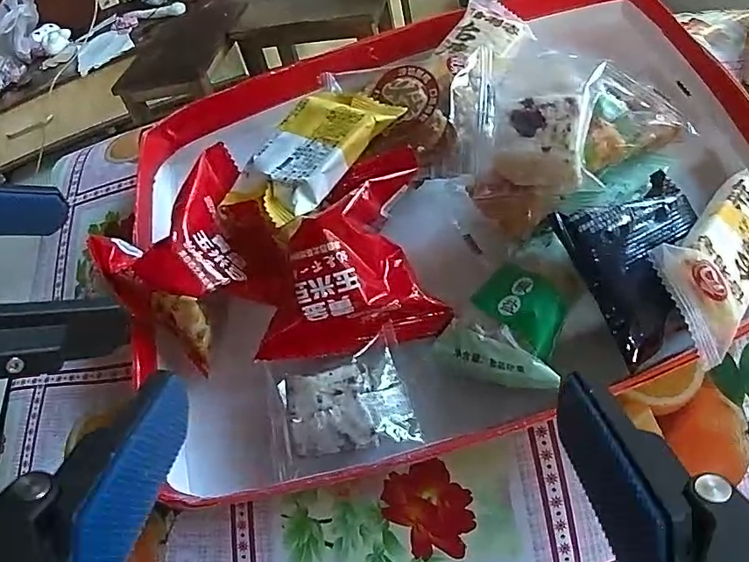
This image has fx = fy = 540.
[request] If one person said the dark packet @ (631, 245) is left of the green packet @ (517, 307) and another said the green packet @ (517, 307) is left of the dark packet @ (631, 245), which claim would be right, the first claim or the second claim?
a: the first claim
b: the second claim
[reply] b
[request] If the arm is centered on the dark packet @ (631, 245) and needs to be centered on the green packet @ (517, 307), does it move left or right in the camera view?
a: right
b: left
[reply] b
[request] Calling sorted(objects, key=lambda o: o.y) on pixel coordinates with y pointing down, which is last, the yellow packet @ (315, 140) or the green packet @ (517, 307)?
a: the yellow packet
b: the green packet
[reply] b
